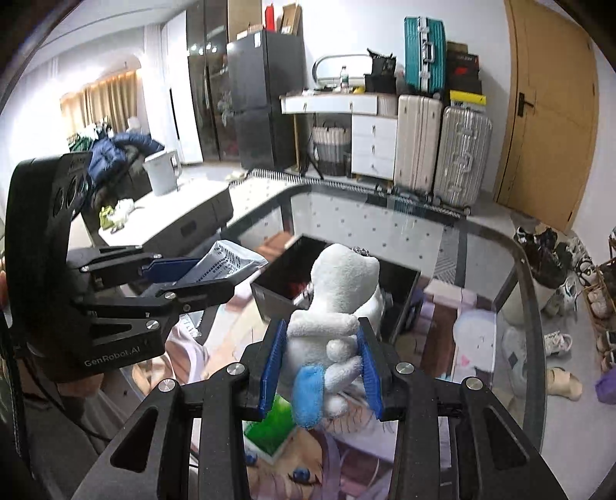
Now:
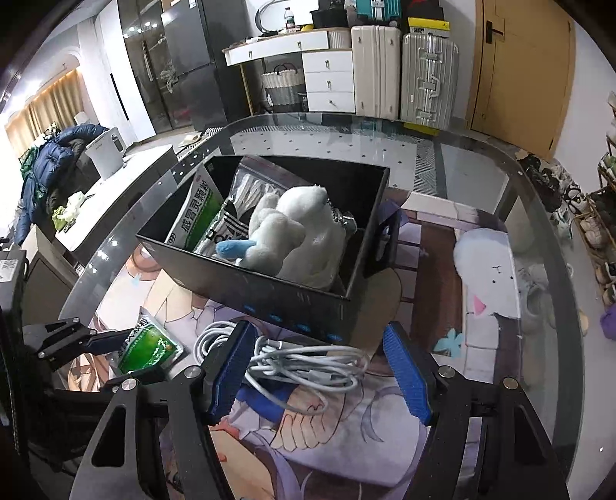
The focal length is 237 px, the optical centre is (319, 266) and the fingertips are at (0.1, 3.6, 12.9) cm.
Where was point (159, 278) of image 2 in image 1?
[245, 313]
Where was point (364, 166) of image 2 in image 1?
[402, 268]
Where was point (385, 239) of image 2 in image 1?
[412, 315]
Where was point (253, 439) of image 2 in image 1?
[314, 426]
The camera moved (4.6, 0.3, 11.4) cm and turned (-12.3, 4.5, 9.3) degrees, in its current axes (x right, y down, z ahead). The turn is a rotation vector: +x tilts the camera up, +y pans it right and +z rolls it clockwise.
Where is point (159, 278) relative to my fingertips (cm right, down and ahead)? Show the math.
In image 1: (245, 313)
Lens distortion: too large to triangulate
Estimated depth ≈ 21.2 cm
Right of the camera ≈ -17.1 cm
Down from the camera ≈ 1.3 cm
From the fingertips = (right, down, depth) - fingertips = (-17.1, 1.3, 21.2) - (0.1, 3.6, 12.9) = (-17.2, -2.3, 8.3) cm
Between the fingers? no
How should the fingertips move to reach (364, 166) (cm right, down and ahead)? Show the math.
In image 1: (402, 268)
Lens distortion: too large to triangulate
Estimated depth ≈ 17.0 cm
Right of the camera ≈ 3.5 cm
Down from the camera ≈ -7.7 cm
From the fingertips = (right, down, depth) - fingertips = (3.5, -7.7, 17.0) - (0.1, 3.6, 12.9) = (3.4, -11.3, 4.1) cm
Between the fingers? no
